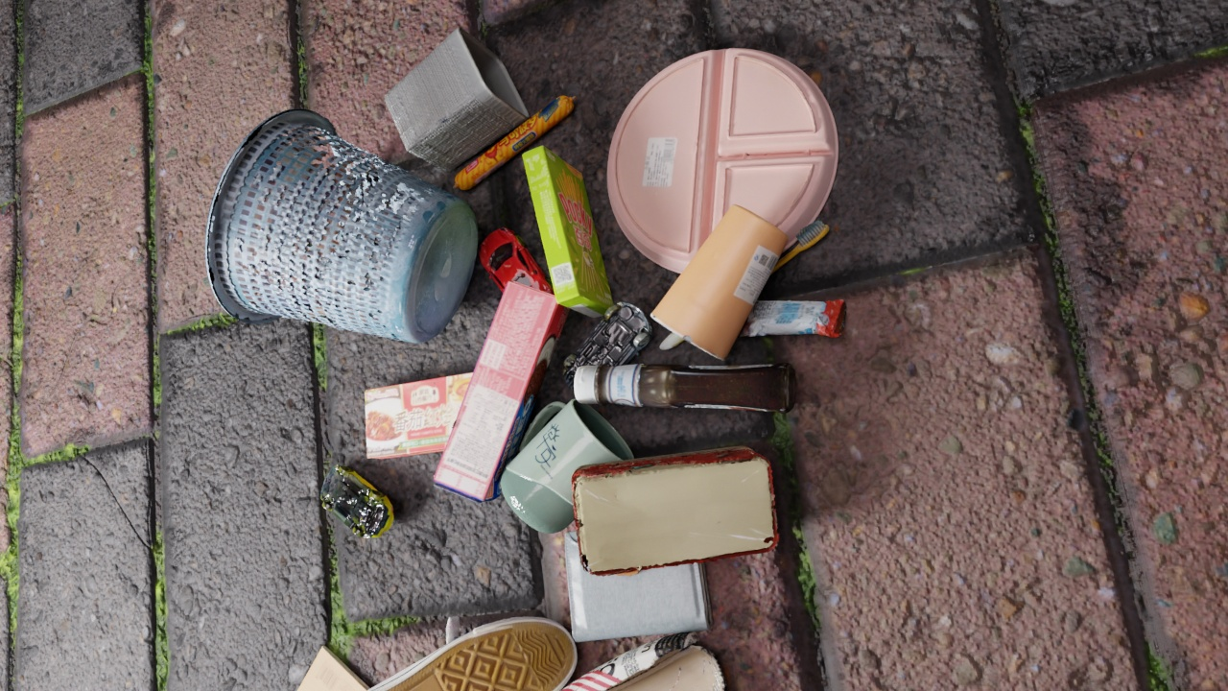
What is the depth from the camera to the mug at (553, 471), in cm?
83.1
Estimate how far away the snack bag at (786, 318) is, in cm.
79.0
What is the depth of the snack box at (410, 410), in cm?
91.7
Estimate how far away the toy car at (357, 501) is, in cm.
93.3
